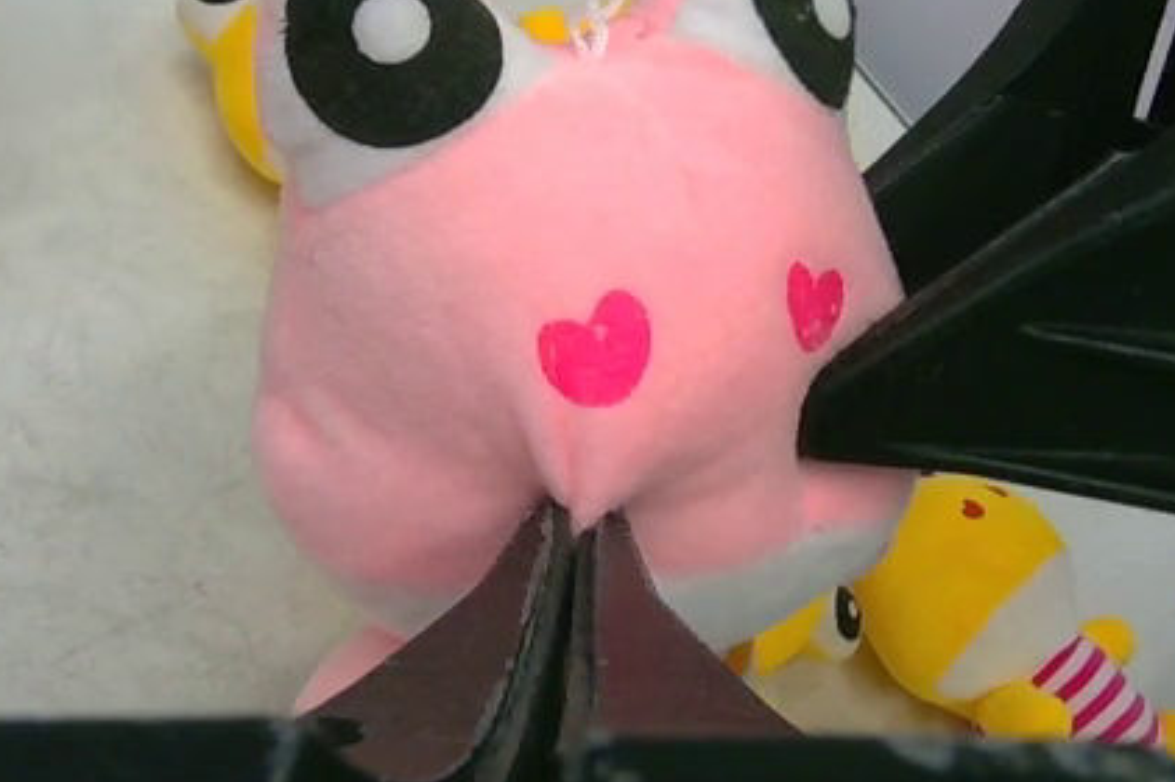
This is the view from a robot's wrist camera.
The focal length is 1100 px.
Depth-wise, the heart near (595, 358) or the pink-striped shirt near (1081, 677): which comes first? The heart is nearer the lens.
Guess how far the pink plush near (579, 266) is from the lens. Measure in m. Roughly 0.14 meters.
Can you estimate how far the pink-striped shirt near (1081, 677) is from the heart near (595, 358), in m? It's about 0.39 meters.
